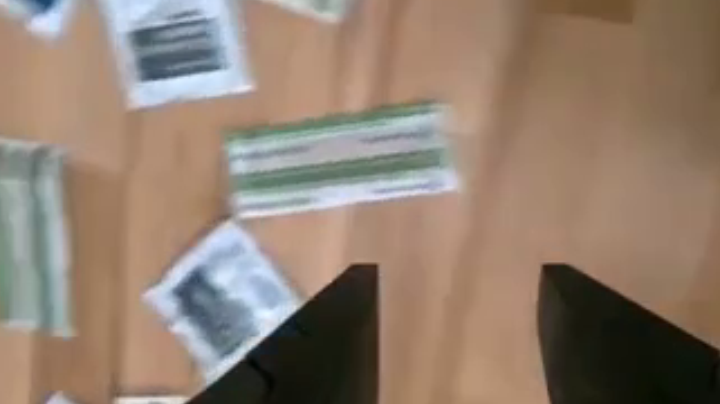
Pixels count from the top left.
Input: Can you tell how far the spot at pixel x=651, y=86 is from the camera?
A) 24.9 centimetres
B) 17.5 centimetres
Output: A
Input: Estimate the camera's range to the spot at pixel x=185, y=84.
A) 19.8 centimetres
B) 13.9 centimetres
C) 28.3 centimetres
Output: C
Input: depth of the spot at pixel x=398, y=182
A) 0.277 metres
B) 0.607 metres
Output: A
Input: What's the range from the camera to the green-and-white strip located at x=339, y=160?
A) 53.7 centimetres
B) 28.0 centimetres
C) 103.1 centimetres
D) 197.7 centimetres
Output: B
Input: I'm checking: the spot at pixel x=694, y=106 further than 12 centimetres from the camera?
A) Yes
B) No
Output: A
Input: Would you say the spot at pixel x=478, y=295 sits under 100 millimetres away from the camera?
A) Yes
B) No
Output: B
